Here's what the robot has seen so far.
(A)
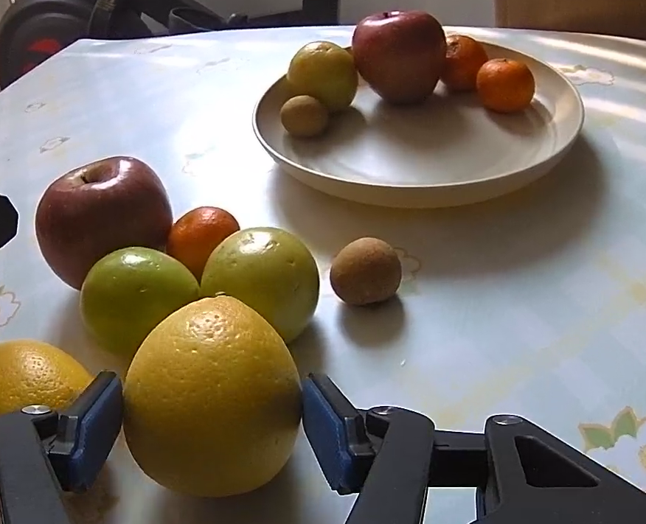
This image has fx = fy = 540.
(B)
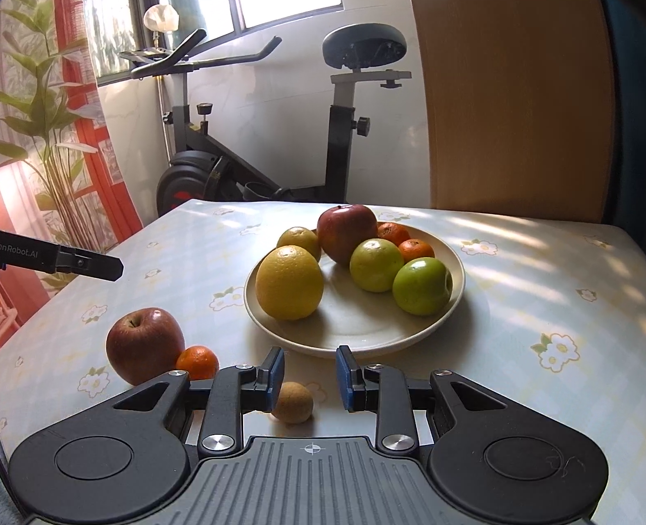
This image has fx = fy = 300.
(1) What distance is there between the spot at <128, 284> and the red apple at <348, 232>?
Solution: 313 mm
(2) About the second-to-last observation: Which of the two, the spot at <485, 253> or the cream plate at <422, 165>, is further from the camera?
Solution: The cream plate at <422, 165>
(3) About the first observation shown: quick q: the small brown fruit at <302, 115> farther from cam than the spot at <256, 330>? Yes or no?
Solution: Yes
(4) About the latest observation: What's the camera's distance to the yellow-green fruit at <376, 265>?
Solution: 255 mm
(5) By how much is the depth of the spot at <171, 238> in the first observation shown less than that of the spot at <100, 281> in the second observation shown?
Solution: 151 mm
